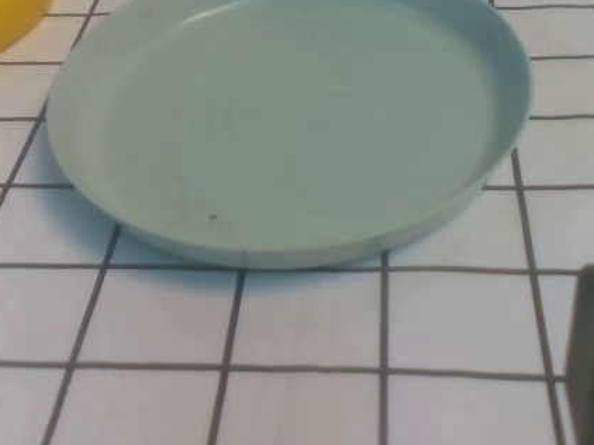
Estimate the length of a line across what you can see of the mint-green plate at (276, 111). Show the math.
Actual size ≈ 19.5 cm
Opposite edges: (48, 111), (527, 111)
Apparent size = 527 - 48 = 479 px
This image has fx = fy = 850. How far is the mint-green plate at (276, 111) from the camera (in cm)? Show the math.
Distance = focal length × actual size / apparent size = 850 × 19.5 / 479 = 34.6 cm
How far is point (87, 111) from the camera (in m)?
0.37
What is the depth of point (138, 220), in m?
0.33
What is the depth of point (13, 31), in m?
0.42
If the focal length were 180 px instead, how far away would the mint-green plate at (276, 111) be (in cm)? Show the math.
Distance = focal length × actual size / apparent size = 180 × 19.5 / 479 = 7.3 cm
